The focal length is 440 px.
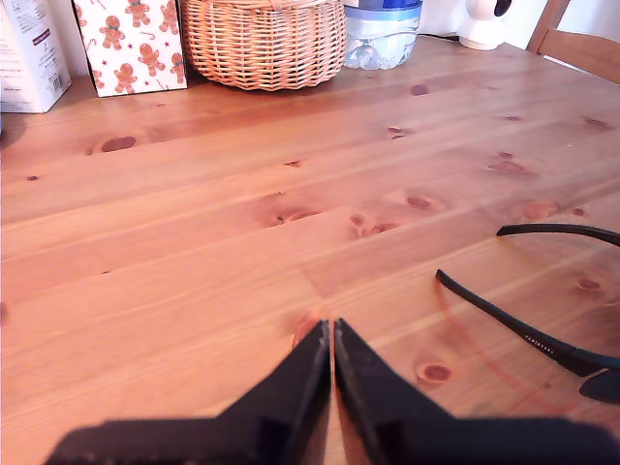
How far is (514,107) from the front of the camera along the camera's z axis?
51.9 cm

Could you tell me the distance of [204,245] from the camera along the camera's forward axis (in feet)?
1.133

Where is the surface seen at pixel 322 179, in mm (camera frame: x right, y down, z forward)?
(5, -54, 405)

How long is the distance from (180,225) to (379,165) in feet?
0.626

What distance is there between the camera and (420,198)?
1.249ft

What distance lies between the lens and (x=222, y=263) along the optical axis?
32.8cm

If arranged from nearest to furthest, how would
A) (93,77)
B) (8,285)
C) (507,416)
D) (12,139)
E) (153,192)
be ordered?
(507,416)
(8,285)
(153,192)
(12,139)
(93,77)

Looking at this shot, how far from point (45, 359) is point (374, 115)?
15.48 inches

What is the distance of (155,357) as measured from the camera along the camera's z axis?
0.268 m

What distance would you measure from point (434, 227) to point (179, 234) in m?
0.206

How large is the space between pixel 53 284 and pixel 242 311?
145mm

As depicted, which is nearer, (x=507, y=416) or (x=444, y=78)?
(x=507, y=416)

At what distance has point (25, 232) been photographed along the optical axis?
0.373 meters

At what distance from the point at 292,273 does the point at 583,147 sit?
13.06 inches

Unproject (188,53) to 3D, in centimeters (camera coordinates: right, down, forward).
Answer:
(-17.7, -25.4, 60.6)

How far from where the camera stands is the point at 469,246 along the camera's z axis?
332 millimetres

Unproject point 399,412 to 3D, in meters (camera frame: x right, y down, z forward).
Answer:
(0.015, 0.032, 0.080)

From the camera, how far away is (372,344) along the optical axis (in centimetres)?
27.2

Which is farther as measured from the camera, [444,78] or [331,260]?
[444,78]

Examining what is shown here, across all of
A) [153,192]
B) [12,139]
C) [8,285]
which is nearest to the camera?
[8,285]

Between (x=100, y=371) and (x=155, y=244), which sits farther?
(x=155, y=244)

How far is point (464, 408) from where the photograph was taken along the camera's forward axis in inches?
9.52

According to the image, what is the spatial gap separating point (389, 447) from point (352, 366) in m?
0.035
